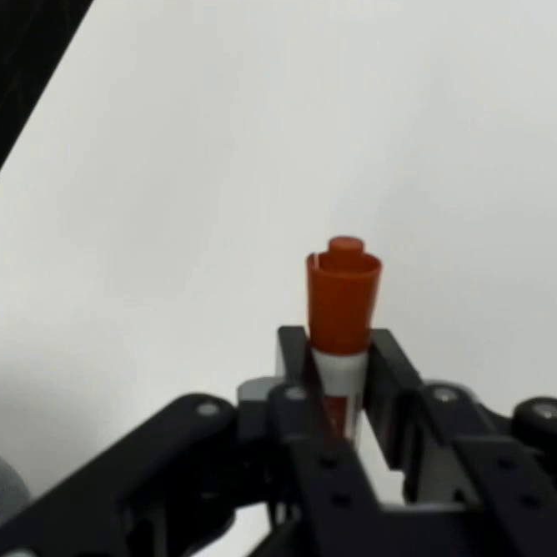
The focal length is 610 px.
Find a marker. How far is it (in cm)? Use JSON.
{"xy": [340, 269], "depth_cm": 15.9}
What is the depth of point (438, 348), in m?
0.356
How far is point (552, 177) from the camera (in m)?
0.406
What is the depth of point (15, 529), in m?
0.089
